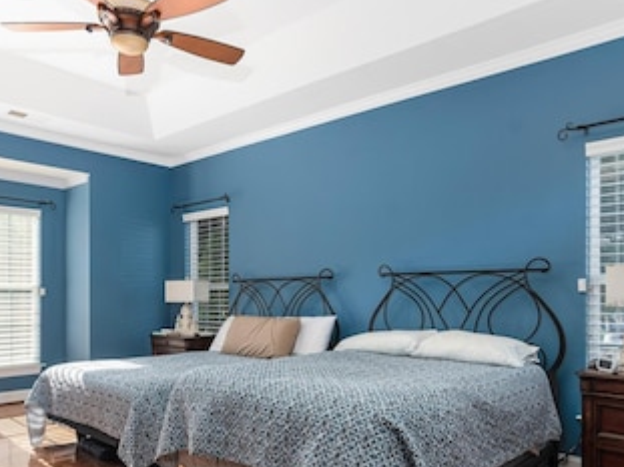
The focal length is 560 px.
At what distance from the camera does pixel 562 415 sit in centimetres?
349

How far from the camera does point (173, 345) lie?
537 centimetres

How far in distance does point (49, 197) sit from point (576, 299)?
524 centimetres

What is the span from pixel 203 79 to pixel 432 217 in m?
2.24

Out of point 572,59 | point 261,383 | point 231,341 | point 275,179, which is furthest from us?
point 275,179

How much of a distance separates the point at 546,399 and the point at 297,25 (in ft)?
9.51

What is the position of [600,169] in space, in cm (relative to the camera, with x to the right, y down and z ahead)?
(173, -36, 359)

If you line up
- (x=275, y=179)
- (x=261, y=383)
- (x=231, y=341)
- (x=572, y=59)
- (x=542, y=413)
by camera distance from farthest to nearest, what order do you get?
(x=275, y=179)
(x=231, y=341)
(x=572, y=59)
(x=542, y=413)
(x=261, y=383)

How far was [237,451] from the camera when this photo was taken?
2.42 meters

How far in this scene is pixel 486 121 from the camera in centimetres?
409

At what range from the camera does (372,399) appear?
2.19 metres

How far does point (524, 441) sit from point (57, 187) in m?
5.37

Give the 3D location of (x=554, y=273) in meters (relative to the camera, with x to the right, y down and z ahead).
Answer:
(1.52, 0.27, 3.64)

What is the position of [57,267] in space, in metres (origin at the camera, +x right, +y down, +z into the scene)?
(-2.84, 0.39, 6.11)

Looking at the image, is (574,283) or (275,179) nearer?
(574,283)

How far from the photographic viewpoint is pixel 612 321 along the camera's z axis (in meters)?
3.41

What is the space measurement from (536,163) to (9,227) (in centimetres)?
503

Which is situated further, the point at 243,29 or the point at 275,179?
the point at 275,179

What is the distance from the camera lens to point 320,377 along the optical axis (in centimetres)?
269

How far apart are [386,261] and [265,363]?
1.58m

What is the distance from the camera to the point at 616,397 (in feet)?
9.38

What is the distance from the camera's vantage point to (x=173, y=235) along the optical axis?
647cm

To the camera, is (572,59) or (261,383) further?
(572,59)
